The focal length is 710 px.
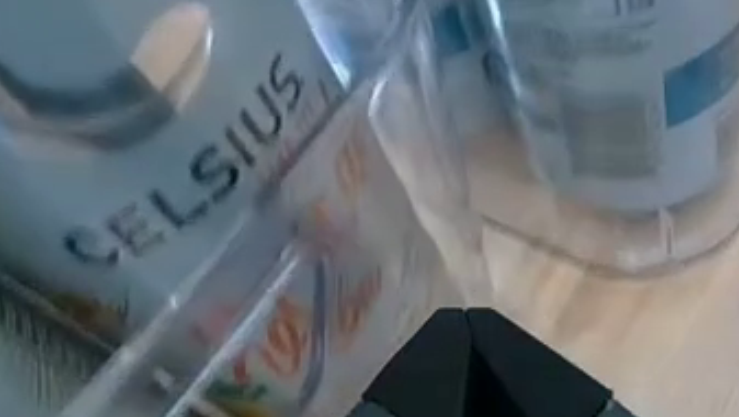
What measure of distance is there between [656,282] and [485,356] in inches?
3.71

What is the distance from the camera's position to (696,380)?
14.7 centimetres

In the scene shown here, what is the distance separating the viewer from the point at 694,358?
150 millimetres

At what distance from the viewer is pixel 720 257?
161 mm

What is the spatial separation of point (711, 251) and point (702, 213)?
0.036ft

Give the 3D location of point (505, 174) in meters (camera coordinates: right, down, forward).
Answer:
(0.038, -0.009, 0.198)

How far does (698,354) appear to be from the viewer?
0.150 m

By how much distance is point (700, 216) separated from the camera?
0.553 ft

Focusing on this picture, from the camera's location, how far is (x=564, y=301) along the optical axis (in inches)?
6.66

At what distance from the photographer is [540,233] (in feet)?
0.600

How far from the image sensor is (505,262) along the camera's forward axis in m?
0.182

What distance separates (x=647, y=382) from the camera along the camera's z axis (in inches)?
5.93

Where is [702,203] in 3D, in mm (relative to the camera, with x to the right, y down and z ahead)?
(82, -1, 170)

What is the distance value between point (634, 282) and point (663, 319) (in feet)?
0.038

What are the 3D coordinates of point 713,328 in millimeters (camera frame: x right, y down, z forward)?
(76, 26, 152)
